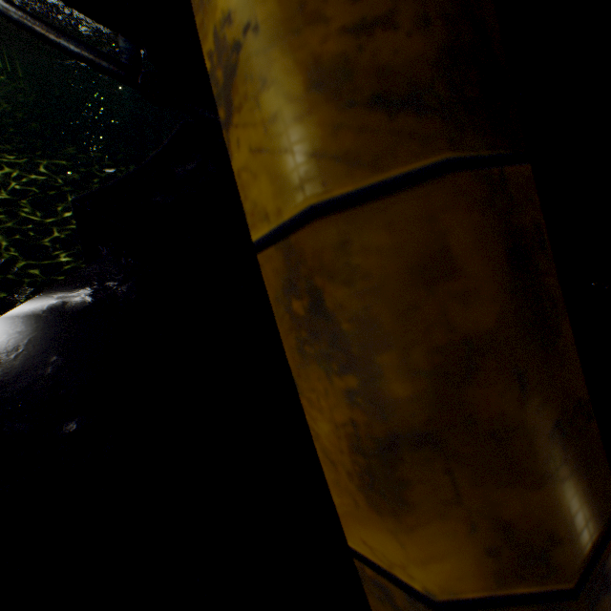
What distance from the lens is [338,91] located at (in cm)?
33

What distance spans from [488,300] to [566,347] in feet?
0.52

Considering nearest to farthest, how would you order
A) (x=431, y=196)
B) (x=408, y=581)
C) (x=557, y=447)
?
1. (x=431, y=196)
2. (x=557, y=447)
3. (x=408, y=581)

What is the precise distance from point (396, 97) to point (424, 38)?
0.06 m

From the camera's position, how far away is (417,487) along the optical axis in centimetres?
35

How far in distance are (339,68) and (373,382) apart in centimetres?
34

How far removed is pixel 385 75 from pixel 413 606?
640 mm

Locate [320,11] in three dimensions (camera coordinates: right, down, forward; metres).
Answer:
(0.02, -0.31, 0.32)

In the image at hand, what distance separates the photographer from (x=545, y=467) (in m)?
0.34

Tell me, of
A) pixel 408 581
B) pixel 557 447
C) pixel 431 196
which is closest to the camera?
pixel 431 196

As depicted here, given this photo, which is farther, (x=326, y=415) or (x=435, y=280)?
(x=326, y=415)

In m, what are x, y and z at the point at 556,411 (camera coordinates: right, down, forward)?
(0.29, 0.12, 0.36)

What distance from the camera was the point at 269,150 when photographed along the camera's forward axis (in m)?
0.38

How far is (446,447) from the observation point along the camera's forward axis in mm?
343

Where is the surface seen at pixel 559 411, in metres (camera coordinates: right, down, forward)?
(0.30, 0.13, 0.36)

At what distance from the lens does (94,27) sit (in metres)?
10.4

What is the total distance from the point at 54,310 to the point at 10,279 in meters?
7.51

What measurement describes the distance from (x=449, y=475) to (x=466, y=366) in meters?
0.13

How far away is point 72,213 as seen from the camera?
9.59 m

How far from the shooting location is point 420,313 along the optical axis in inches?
13.1

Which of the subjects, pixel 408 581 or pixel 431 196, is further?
pixel 408 581

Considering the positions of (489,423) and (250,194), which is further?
(250,194)

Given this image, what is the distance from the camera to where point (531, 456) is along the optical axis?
1.07 feet
